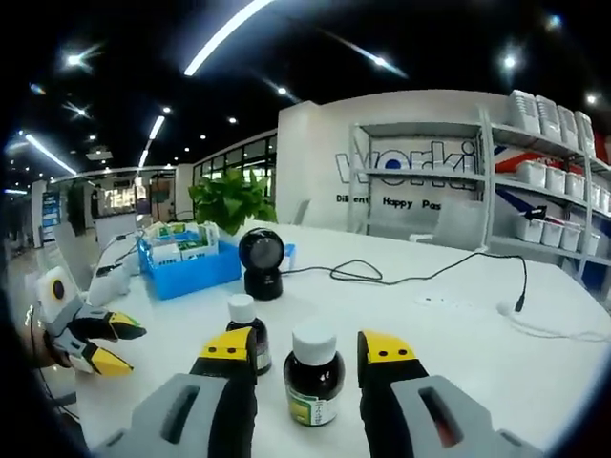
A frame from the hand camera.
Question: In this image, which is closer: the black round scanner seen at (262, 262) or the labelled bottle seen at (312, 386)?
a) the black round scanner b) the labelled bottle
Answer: b

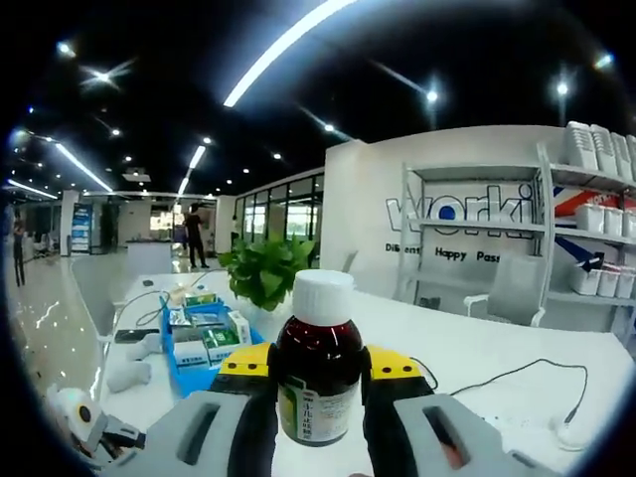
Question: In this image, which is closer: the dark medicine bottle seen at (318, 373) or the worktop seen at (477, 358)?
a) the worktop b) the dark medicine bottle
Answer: b

